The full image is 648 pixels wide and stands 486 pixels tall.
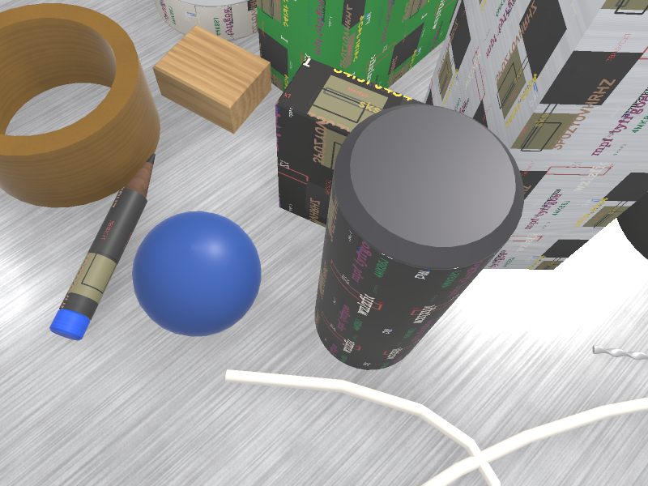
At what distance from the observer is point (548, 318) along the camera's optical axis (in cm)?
26.6

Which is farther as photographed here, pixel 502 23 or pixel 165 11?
pixel 165 11

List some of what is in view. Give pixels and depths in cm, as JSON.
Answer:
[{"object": "block", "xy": [214, 78], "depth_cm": 28.8}]

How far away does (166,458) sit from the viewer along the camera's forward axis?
8.94 inches

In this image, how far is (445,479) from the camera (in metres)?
0.23

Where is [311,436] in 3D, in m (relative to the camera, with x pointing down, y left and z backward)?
(0.088, 0.006, -0.234)

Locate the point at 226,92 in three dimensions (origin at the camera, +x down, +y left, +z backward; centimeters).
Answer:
(-8.3, 5.4, -28.5)

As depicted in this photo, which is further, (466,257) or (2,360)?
(2,360)

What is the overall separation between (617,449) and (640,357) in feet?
0.16

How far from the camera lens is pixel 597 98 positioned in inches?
6.06

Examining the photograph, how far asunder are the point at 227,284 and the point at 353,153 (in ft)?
0.32

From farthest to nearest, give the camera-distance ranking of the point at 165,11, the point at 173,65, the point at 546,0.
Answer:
the point at 165,11
the point at 173,65
the point at 546,0

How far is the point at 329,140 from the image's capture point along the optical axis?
212 millimetres

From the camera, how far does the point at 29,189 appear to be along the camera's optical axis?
261 millimetres

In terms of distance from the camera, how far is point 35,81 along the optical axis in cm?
30.0

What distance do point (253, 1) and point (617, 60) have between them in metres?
0.23

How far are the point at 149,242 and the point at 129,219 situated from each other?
54mm

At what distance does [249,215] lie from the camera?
28.1 cm
